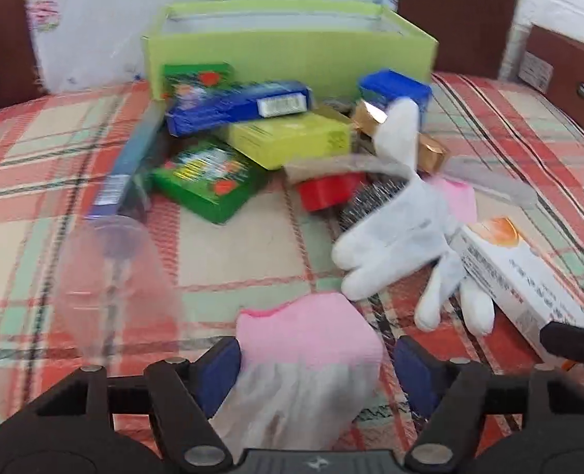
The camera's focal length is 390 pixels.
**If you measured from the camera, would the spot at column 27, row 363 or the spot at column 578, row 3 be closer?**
the spot at column 27, row 363

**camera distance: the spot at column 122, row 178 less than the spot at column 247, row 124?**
yes

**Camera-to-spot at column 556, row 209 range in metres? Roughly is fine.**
0.30 m

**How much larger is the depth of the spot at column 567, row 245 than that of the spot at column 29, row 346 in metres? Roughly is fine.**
0.09 m

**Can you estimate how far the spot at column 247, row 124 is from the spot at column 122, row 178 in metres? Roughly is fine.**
0.10 m

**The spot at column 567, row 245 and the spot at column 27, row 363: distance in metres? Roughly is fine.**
0.40 m

